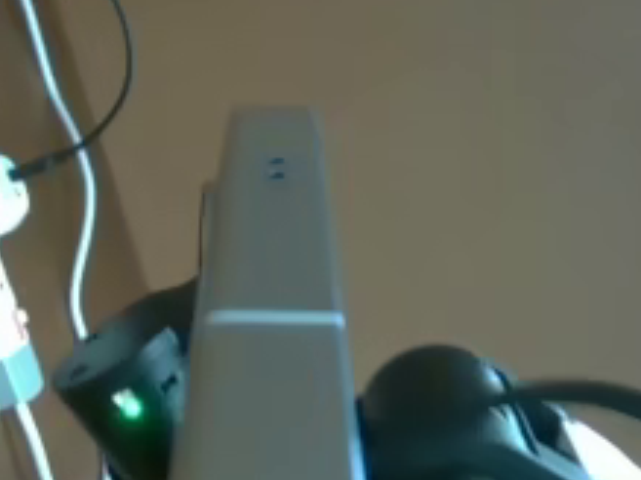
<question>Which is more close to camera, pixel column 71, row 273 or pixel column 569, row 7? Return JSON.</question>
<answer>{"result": "pixel column 71, row 273"}</answer>
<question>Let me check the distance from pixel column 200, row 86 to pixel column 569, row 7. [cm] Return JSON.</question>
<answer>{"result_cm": 35.4}</answer>
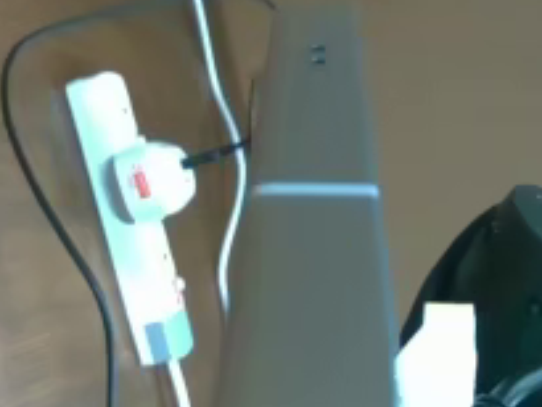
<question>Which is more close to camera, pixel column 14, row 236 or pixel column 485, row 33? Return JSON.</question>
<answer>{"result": "pixel column 14, row 236"}</answer>
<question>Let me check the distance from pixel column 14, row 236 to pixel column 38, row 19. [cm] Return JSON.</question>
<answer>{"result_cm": 16.3}</answer>
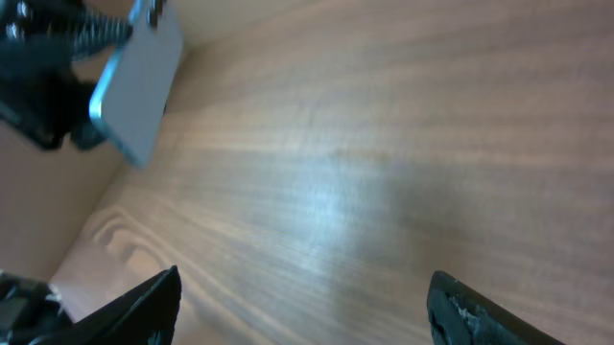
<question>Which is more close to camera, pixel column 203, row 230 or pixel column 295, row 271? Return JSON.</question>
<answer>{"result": "pixel column 295, row 271"}</answer>
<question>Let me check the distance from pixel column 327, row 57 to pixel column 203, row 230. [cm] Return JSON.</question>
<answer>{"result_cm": 37.0}</answer>
